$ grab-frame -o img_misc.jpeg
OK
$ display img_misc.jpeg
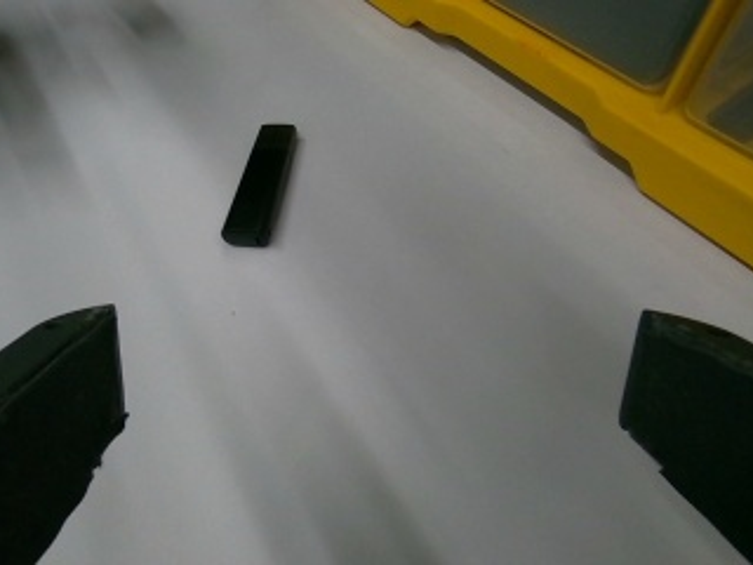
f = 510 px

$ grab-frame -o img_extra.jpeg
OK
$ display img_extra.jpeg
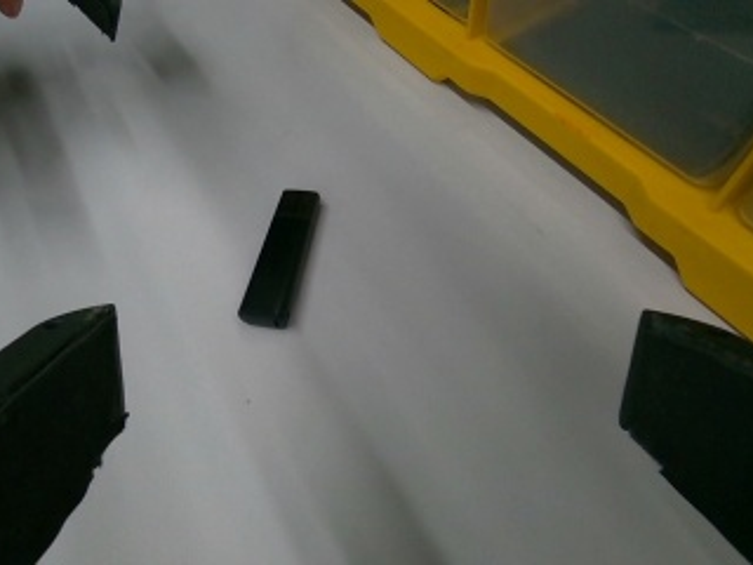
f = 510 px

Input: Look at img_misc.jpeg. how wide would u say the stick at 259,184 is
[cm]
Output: 1.9 cm.
